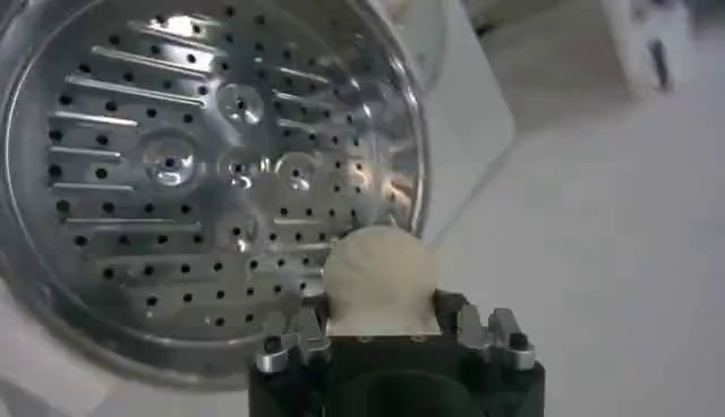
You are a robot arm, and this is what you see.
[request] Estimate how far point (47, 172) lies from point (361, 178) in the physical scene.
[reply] 9.7 inches
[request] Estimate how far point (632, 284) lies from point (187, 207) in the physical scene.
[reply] 17.8 inches
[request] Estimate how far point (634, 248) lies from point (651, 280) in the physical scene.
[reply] 1.7 inches
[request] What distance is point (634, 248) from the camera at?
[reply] 16.4 inches
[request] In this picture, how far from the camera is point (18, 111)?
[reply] 9.0 inches
